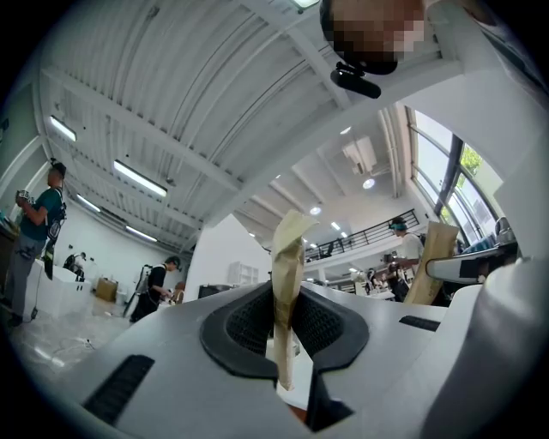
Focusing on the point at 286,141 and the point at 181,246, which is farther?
the point at 181,246

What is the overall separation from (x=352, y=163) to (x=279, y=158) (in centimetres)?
439.4

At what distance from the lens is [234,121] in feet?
4.423

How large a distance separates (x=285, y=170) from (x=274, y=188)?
5.288m

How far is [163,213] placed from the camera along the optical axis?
2595mm

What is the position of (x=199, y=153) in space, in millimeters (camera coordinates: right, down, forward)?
(-1200, -1000, 1663)

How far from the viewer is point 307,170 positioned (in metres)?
5.930

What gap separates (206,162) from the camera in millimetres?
1730

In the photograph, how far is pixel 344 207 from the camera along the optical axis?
23.149 ft

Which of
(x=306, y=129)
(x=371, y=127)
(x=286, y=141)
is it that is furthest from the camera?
(x=371, y=127)

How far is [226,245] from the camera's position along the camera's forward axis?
153.77 inches

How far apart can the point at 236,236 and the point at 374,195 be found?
7.196m

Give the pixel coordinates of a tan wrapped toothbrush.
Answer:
(286,258)

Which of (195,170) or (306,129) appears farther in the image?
(195,170)

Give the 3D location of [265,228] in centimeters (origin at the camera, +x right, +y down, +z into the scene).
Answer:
(-104.6, 73.6, 1003.7)

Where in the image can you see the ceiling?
[190,94]

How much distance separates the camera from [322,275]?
20.560 ft

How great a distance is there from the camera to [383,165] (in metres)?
4.774

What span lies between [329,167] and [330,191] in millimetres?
1759
